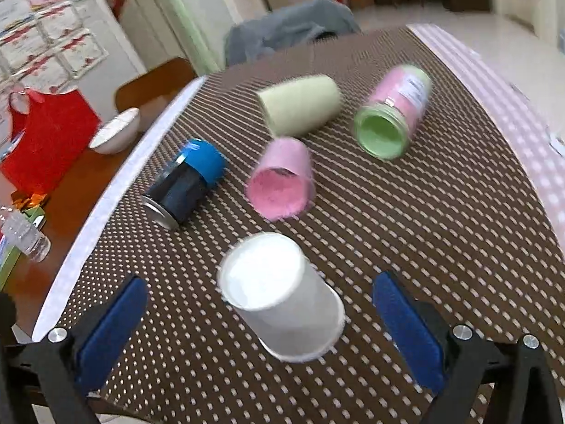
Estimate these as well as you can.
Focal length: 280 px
how far away is the pink cup seen at column 280, row 187 from the blue-capped container seen at column 195, row 171 Close to 4.6 inches.
Distance from camera: which is greater, the pink cup seen at column 280, row 187 or the white cup seen at column 267, row 279? the pink cup
Please report the distance between the lens and the blue-capped container seen at column 195, row 171. 13.5 inches or so.
Looking at the pink cup seen at column 280, row 187, how wide is it? The pink cup seen at column 280, row 187: about 2.5 inches.
